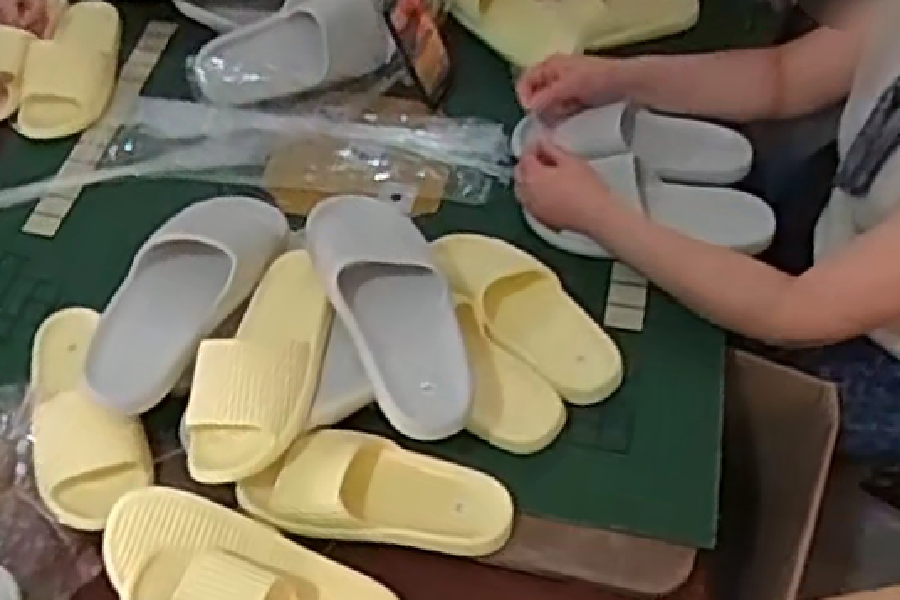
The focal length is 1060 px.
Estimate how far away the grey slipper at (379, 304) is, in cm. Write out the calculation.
Opposite edges: (341, 195), (453, 436)
Physical size across the line of sight ~ 24.4 cm
Size in the image = sqrt((453 - 341)**2 + (436 - 195)**2) = 266 px
Distance from the camera = focal length * physical size / size in the image = 1060 * 24.4 / 266 = 97.2 cm
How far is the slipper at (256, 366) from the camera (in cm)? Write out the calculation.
Opposite edges: (288, 250), (235, 483)
Physical size across the line of sight ~ 21.7 cm
Size in the image = sqrt((288 - 235)**2 + (483 - 250)**2) = 239 px
Distance from the camera = focal length * physical size / size in the image = 1060 * 21.7 / 239 = 96.2 cm
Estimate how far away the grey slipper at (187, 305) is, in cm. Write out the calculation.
Opposite edges: (260, 199), (97, 401)
Physical size across the line of sight ~ 25.5 cm
Size in the image = sqrt((260 - 97)**2 + (401 - 199)**2) = 260 px
Distance from the camera = focal length * physical size / size in the image = 1060 * 25.5 / 260 = 104.0 cm
